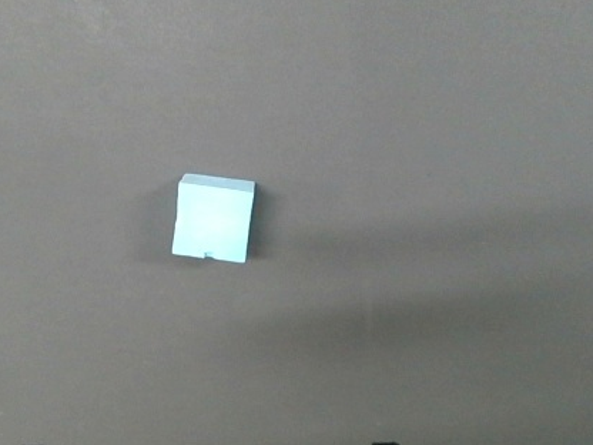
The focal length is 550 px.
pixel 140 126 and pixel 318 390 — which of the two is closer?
pixel 140 126

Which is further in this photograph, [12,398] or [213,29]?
[12,398]

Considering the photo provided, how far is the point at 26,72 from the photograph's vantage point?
46.2 centimetres

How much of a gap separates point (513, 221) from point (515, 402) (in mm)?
187

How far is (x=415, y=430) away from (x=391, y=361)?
0.269 feet

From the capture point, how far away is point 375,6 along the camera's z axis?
18.80 inches

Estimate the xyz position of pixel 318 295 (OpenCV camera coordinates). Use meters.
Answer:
(0.020, 0.070, 0.522)

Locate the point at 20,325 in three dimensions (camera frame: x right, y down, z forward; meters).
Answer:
(-0.266, 0.099, 0.504)

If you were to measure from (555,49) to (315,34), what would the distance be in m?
0.202

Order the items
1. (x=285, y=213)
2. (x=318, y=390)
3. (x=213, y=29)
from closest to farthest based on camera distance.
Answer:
(x=213, y=29)
(x=285, y=213)
(x=318, y=390)

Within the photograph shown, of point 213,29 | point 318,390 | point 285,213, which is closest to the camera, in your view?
point 213,29

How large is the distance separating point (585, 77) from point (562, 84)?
20mm

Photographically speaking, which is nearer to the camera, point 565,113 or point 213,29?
point 213,29

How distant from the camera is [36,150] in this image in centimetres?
47.5

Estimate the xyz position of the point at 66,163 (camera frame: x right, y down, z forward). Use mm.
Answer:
(-205, -53, 480)

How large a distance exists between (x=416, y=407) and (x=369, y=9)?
0.374 metres

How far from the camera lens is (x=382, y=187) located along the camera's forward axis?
50.8 cm

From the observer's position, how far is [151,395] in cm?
52.9

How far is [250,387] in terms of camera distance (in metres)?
0.535

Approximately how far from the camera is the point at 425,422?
1.829 feet

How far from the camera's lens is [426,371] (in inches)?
21.51

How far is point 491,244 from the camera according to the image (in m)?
0.526

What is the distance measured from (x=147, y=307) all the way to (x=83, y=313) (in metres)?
0.062
